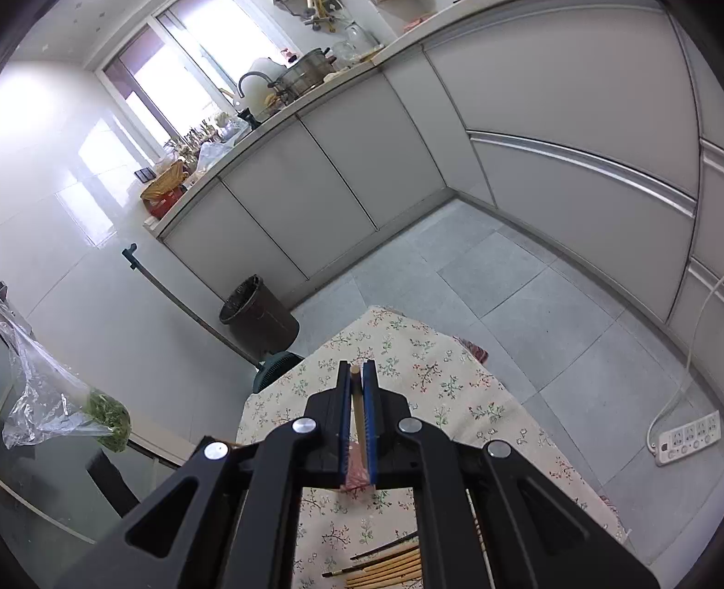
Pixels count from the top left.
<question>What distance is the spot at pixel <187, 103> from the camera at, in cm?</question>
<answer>Around 125.6 cm.</answer>
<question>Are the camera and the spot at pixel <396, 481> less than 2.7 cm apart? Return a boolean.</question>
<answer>False</answer>
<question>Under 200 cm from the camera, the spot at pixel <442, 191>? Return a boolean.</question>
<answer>True</answer>
